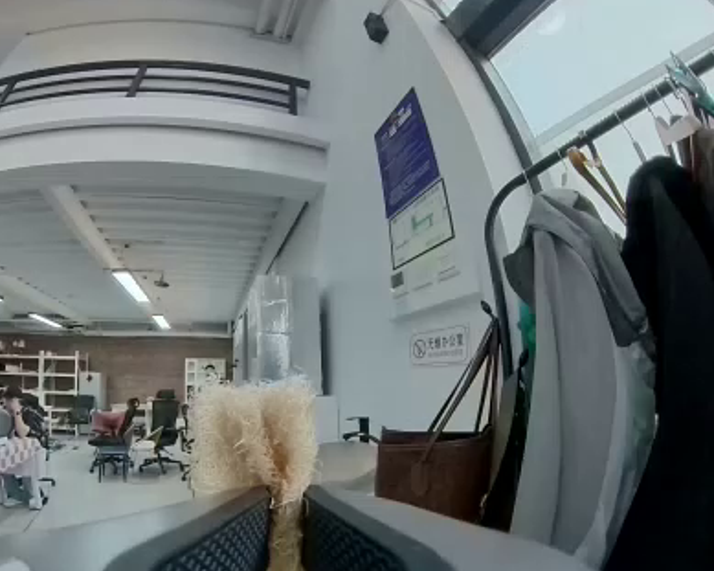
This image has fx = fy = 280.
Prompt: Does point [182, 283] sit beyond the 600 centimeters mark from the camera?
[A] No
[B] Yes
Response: A

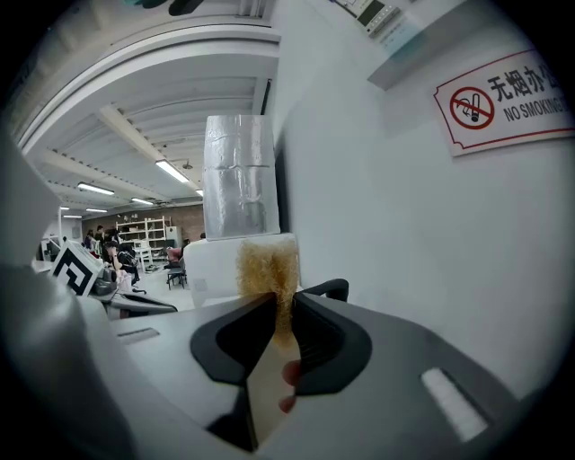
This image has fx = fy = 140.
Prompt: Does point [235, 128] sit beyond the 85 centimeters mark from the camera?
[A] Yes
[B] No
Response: B

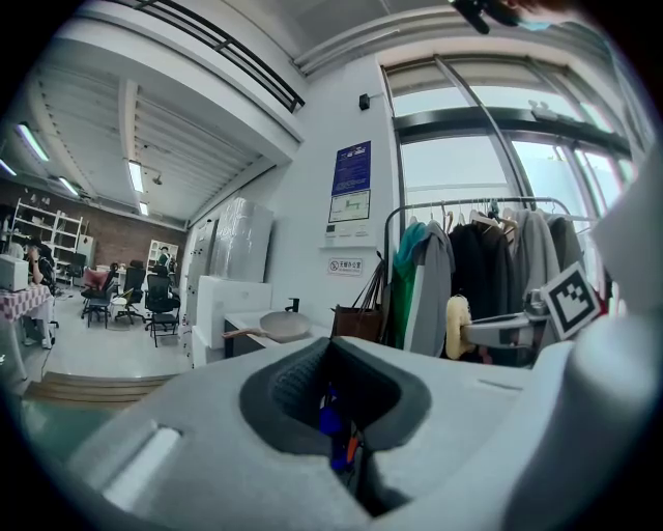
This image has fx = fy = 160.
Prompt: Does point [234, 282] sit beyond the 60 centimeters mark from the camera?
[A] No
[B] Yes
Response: B

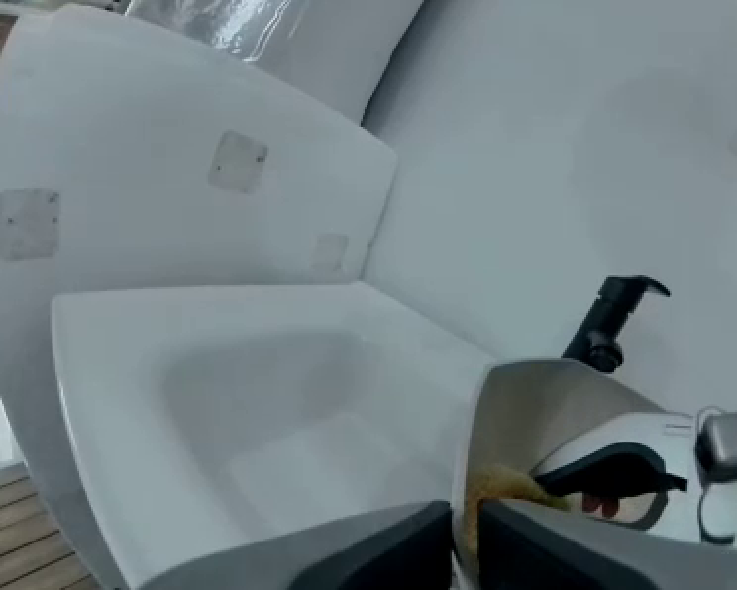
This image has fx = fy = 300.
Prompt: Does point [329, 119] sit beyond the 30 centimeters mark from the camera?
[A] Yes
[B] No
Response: A

